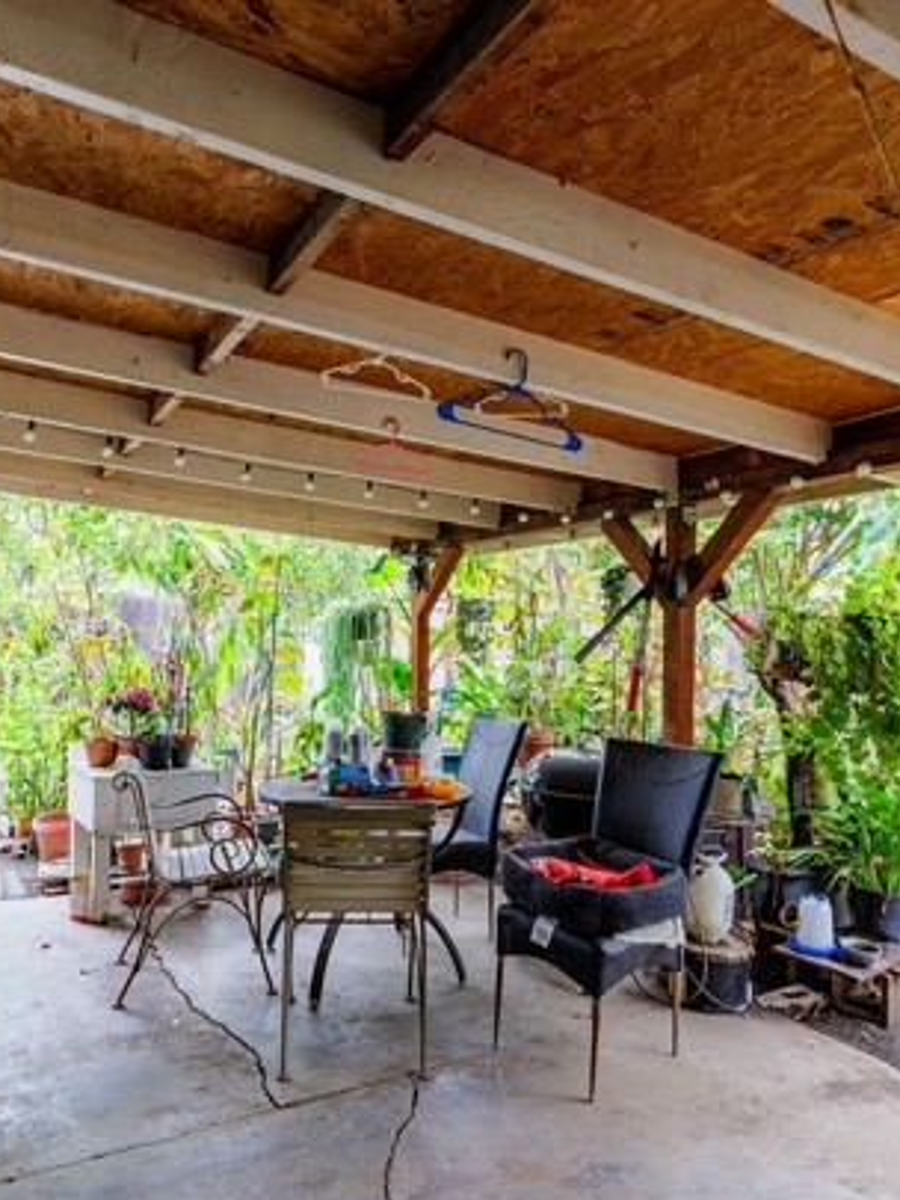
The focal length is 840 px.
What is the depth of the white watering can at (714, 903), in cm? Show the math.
Opposite edges: (717, 850), (706, 945)
Actual size ≈ 37.8 cm
Size in pixels = √((717 - 706)² + (945 - 850)²) = 96 px
Distance from the camera = focal length · actual size / size in pixels = 840 · 37.8 / 96 = 330.7 cm
